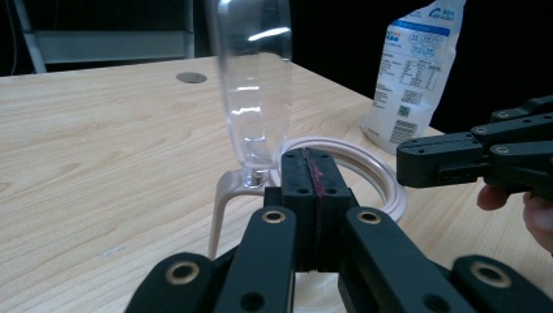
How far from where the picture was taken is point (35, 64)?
128.0 cm

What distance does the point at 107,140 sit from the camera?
0.30 meters

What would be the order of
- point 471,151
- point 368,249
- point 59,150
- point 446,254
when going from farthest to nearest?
point 59,150 > point 446,254 > point 471,151 > point 368,249

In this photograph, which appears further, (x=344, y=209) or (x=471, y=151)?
(x=471, y=151)

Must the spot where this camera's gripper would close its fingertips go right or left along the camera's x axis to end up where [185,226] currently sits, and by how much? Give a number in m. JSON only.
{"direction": "left", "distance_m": 0.083}

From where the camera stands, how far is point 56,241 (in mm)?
199

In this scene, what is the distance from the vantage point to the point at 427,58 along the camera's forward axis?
1.042 feet

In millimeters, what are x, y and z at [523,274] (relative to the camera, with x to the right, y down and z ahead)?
(213, 101, 242)

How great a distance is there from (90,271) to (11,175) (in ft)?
0.44

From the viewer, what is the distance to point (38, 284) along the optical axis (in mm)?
175

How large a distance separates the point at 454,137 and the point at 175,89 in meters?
0.38

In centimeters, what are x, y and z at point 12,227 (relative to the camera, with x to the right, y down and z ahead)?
(-19.1, 5.1, 20.3)

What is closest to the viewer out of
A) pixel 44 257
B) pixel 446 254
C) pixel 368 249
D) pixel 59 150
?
pixel 368 249

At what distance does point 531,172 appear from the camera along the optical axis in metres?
0.13

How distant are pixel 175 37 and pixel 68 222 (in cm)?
162.3

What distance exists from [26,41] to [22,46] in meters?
0.07

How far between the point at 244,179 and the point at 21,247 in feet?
0.57

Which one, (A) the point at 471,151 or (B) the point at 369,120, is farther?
(B) the point at 369,120

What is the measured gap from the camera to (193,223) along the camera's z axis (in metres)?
0.23

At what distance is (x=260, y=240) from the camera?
6.3 centimetres

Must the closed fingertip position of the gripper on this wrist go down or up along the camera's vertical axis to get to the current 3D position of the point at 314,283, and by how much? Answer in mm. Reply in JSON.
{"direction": "down", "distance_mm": 85}

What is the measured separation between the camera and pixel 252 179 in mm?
140

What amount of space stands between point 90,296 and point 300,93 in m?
0.41

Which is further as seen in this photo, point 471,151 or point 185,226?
point 185,226

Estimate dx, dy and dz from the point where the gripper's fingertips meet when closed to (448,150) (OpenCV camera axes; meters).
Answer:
(0.077, -0.011, 0.029)

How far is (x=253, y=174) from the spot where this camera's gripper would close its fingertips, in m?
0.03

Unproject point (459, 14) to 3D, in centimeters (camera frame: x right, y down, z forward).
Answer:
(18.8, -14.6, 28.8)
